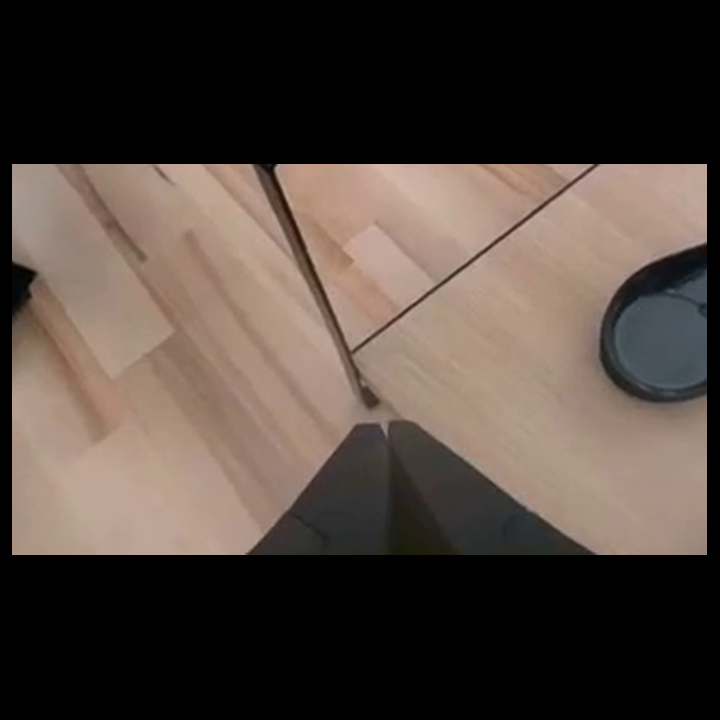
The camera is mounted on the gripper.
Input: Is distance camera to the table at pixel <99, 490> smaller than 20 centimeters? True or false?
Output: false
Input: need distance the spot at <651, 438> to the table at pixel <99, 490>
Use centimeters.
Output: 24.5
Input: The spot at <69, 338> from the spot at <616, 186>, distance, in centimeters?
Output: 28.5
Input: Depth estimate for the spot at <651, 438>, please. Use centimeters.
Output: 27.0
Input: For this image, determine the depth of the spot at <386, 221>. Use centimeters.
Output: 38.1
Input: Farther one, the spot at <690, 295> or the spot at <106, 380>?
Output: spot at <106, 380>
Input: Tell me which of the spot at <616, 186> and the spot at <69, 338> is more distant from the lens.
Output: spot at <69, 338>
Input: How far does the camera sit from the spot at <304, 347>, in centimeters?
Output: 35.5
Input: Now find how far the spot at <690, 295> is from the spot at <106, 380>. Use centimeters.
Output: 27.4
